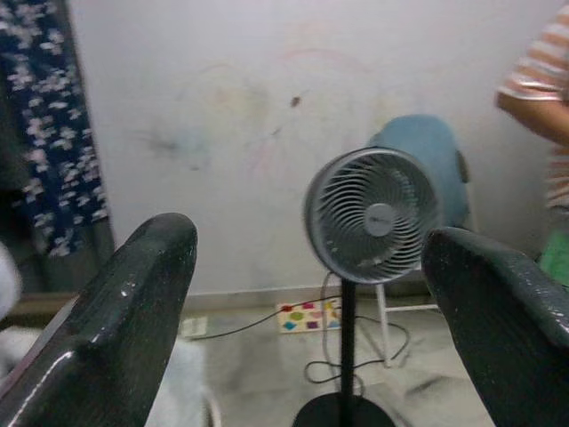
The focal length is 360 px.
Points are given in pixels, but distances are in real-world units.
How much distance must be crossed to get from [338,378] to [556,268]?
70.5 centimetres

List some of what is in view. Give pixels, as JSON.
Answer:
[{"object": "coloured power strip", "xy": [309, 315]}]

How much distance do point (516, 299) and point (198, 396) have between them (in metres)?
0.270

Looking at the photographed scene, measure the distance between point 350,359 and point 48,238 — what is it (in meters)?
0.757

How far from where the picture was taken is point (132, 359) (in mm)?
63

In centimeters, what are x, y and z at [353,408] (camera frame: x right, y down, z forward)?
(16.2, 48.9, 89.8)

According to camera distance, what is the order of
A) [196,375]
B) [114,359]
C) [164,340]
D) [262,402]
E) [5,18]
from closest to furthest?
1. [114,359]
2. [164,340]
3. [196,375]
4. [5,18]
5. [262,402]

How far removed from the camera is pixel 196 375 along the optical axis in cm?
28.9

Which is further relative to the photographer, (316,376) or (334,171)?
(316,376)

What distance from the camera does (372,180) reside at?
0.661 metres

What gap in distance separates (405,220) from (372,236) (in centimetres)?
7.5

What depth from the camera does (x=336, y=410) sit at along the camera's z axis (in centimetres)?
99.2

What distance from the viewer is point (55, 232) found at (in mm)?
826

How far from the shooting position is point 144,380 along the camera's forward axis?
0.070m

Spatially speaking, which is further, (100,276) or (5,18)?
(5,18)

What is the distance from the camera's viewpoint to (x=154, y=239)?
0.077 m

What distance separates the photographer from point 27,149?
0.783 m

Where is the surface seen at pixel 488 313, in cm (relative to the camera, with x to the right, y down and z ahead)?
(4.1, 2.0, 7.3)
